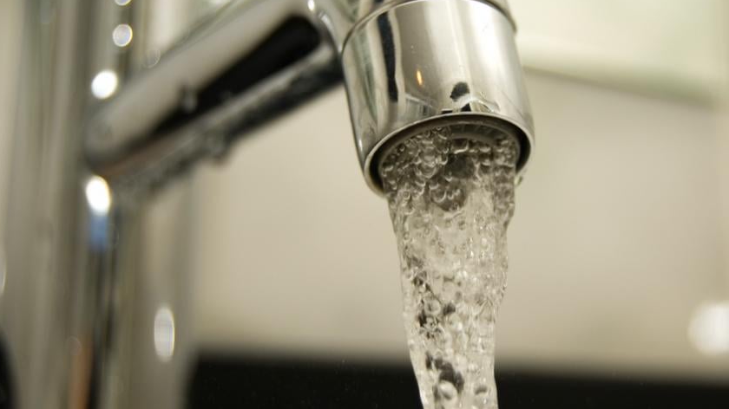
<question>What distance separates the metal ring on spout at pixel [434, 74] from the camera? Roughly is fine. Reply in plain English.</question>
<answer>Looks like 22 cm.</answer>
